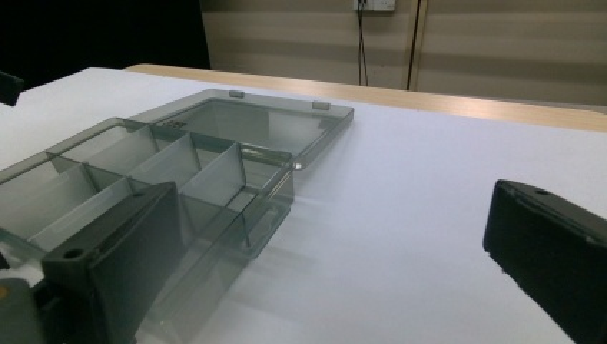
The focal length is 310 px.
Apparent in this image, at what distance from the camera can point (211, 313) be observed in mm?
171

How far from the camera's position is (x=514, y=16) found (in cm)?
118.6

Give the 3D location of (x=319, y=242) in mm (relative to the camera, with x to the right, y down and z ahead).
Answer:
(11, 47, 206)

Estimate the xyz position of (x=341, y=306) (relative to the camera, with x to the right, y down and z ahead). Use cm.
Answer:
(2.1, 7.3, 17.0)

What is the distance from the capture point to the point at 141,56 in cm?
109.0

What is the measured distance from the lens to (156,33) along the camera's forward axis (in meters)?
1.125

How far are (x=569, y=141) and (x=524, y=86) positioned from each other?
1276 mm

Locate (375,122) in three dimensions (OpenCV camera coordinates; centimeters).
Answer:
(7.8, -5.2, 33.3)

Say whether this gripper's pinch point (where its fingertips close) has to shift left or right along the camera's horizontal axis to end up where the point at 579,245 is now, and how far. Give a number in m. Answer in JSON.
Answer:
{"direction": "right", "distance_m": 0.047}

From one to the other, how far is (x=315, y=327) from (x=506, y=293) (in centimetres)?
10.5

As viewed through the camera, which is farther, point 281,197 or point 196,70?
point 196,70

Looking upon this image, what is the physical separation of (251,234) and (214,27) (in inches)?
66.57

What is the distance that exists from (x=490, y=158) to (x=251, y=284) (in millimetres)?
225

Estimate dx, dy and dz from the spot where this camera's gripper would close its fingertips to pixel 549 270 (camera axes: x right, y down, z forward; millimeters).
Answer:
(48, 16, -41)

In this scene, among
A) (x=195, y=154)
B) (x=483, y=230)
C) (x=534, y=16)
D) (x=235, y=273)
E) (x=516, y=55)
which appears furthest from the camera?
(x=516, y=55)

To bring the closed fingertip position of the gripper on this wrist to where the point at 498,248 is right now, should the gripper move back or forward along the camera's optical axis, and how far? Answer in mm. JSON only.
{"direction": "back", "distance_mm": 26}

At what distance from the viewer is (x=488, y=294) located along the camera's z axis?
0.553 feet

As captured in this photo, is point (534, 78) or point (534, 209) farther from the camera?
point (534, 78)

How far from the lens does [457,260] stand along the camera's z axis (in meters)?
0.188

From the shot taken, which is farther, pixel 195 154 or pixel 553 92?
pixel 553 92

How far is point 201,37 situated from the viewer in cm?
133.0

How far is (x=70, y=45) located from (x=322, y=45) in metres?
0.990

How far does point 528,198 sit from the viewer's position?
0.076m

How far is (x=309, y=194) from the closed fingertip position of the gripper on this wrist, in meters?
0.135

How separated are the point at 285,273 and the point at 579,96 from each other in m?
1.598

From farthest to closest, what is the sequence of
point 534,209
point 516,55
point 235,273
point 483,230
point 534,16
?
point 516,55 → point 534,16 → point 483,230 → point 235,273 → point 534,209

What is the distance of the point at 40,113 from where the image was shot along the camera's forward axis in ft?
1.381
